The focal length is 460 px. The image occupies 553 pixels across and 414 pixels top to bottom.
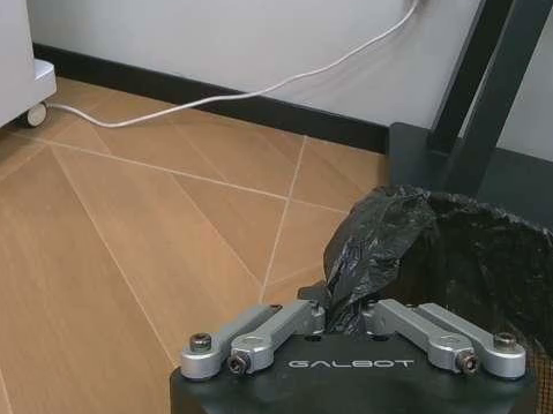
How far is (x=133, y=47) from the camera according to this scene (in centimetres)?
90.7

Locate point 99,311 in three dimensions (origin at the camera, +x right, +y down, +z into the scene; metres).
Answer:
(-0.195, 0.116, 0.525)

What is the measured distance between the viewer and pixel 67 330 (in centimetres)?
50.1

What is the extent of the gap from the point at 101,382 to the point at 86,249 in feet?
0.63

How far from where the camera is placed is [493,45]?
657 millimetres

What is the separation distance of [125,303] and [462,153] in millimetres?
450

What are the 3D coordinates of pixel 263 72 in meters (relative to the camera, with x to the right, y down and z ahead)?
(-0.024, -0.263, 0.880)

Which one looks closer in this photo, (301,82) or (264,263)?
(264,263)

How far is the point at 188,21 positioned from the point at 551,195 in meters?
0.72

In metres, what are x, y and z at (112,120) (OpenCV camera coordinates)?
(-0.300, -0.160, 0.857)

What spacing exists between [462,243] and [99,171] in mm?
604

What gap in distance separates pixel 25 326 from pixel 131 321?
103mm

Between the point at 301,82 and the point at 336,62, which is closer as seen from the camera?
the point at 336,62

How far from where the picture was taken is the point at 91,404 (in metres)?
0.44

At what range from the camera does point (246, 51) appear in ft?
2.84

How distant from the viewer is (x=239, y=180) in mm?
771

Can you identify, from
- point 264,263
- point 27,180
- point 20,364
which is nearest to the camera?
point 20,364

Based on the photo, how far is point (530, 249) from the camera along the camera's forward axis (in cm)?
25.5

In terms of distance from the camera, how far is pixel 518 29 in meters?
0.50

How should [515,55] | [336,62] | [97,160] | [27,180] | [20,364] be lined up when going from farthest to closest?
[336,62] > [97,160] > [27,180] > [515,55] > [20,364]

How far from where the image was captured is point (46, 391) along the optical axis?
447 mm

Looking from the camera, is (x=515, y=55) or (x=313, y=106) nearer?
(x=515, y=55)

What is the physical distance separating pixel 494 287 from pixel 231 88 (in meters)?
0.74
